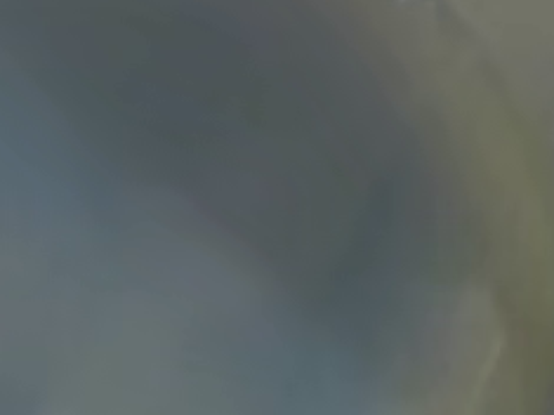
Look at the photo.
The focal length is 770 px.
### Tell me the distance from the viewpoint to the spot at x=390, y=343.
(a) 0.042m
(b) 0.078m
b

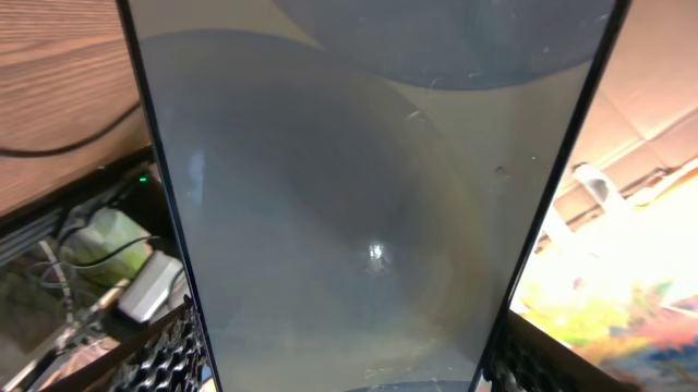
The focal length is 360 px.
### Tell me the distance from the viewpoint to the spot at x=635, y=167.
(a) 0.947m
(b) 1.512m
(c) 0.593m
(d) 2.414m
a

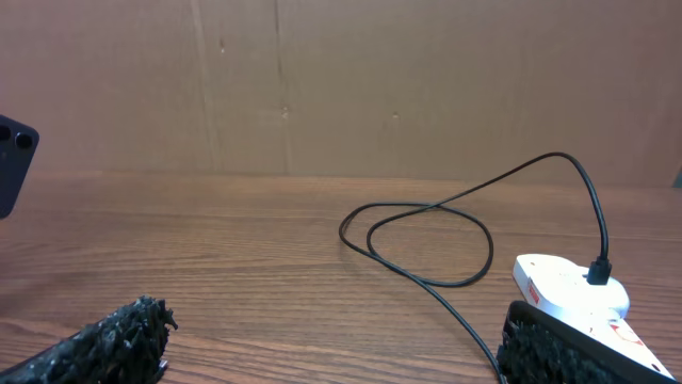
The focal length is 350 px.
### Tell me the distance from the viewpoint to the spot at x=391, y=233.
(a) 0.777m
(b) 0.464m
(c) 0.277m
b

